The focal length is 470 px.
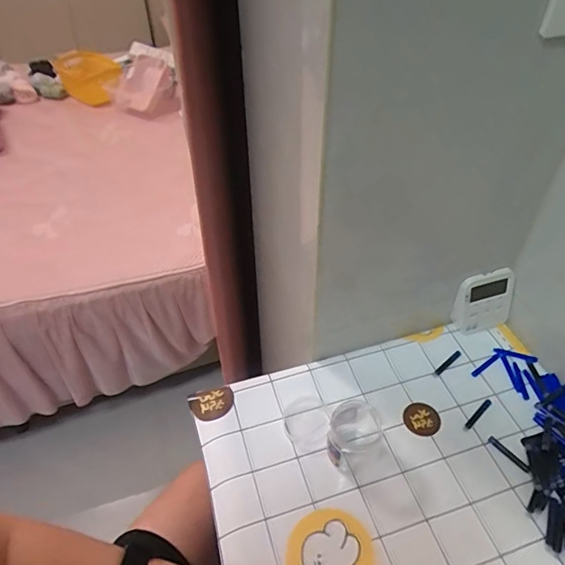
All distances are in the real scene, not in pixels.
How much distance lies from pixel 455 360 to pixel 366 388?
12.3cm

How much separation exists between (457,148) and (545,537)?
1.252ft

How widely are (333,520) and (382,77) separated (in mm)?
401

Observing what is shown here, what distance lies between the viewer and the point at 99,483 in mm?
1304

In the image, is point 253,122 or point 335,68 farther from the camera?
point 253,122

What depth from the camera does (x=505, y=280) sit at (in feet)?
1.95

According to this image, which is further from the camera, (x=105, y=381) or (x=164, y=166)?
(x=164, y=166)

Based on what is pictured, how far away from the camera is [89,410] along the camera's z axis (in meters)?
1.34

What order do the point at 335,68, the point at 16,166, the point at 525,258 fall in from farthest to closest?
the point at 16,166, the point at 525,258, the point at 335,68

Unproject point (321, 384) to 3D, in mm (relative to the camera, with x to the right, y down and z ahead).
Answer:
(46, 119, 554)

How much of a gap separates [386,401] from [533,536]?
0.602 ft

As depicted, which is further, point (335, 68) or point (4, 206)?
point (4, 206)

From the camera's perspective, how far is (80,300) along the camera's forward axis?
98.1 centimetres

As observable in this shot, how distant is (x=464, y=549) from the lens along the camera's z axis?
1.427ft

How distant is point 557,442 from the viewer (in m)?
0.50

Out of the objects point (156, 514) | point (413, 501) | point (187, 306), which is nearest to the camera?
point (413, 501)

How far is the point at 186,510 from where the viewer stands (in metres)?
0.67

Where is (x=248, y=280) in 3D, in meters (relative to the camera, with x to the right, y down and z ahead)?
(-0.077, -0.004, 1.074)

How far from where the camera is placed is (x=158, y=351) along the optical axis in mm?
1129

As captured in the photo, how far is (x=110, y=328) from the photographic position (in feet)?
3.39

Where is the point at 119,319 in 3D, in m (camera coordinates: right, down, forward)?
(-0.351, 0.080, 1.024)

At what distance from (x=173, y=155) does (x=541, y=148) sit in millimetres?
1141

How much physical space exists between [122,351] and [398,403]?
0.74 m
